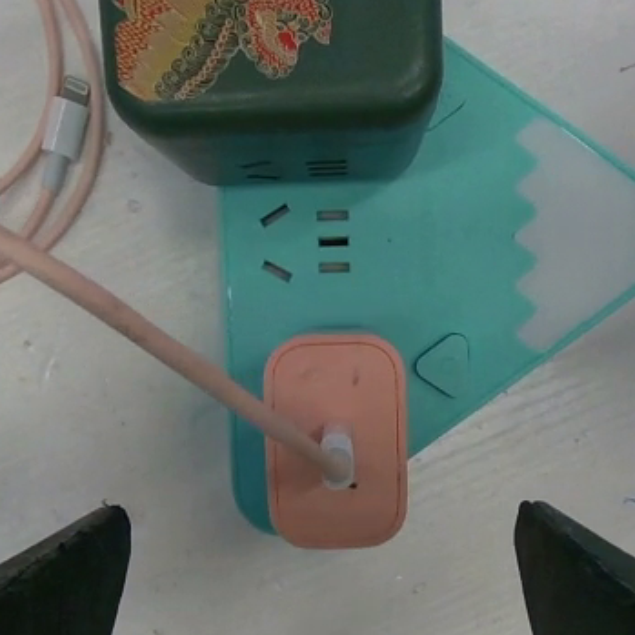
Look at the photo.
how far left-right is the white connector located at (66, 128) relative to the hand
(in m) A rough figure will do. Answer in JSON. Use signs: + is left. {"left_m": 0.07}
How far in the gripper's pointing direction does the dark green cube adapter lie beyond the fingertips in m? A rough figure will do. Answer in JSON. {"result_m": 0.03}
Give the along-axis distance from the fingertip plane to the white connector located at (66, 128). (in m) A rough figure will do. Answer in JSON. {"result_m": 0.10}
